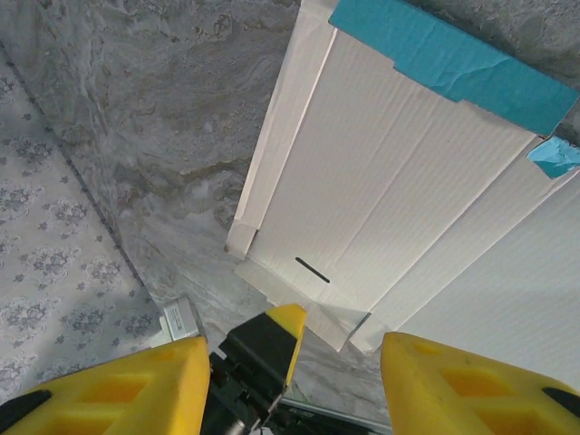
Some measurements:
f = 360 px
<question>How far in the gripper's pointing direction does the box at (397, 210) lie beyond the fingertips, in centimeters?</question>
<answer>16.9 centimeters.</answer>
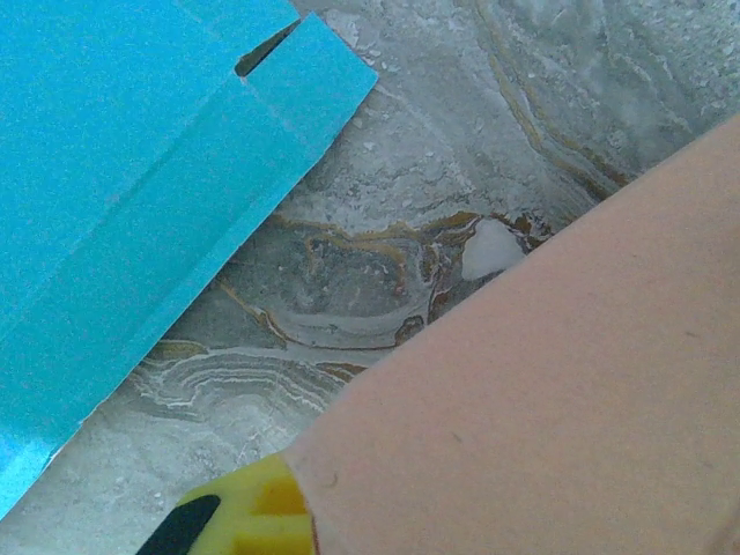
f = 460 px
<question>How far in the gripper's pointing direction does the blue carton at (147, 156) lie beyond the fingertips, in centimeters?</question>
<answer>2.9 centimeters.</answer>
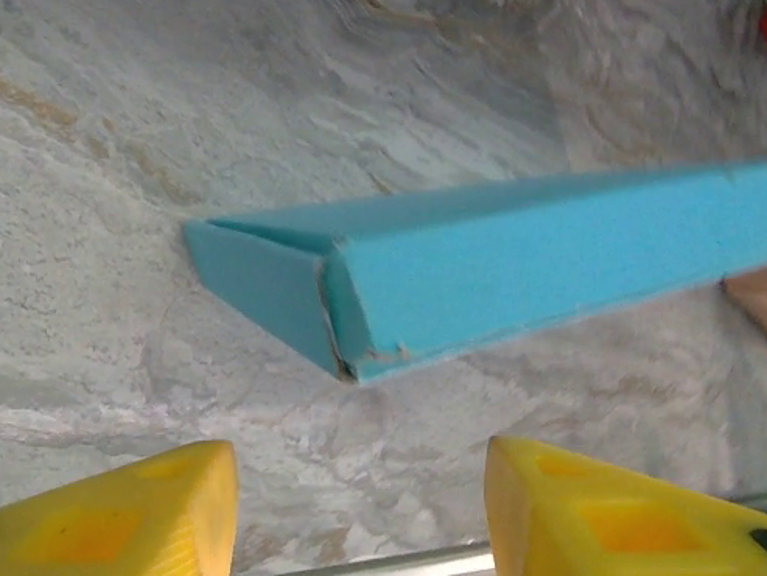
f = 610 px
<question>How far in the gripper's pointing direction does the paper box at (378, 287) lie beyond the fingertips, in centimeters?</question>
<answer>3.7 centimeters.</answer>
